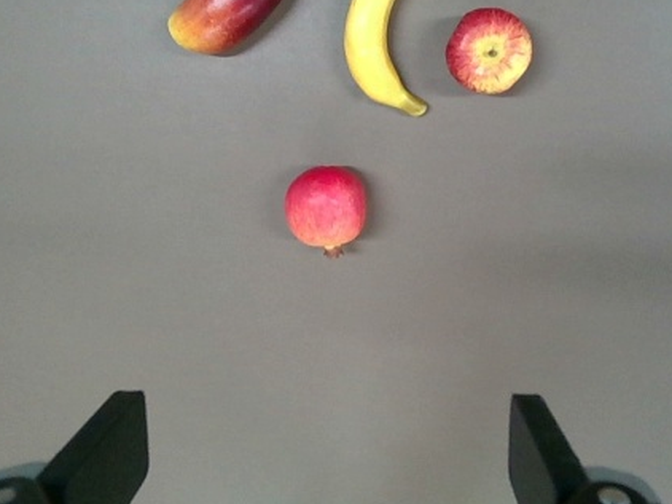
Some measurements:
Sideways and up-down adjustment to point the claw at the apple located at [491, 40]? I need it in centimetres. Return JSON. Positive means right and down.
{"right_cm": 11.4, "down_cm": -15.7}
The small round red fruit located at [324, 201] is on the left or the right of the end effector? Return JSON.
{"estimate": "left"}
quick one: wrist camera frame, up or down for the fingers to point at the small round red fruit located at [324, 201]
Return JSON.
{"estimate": "up"}
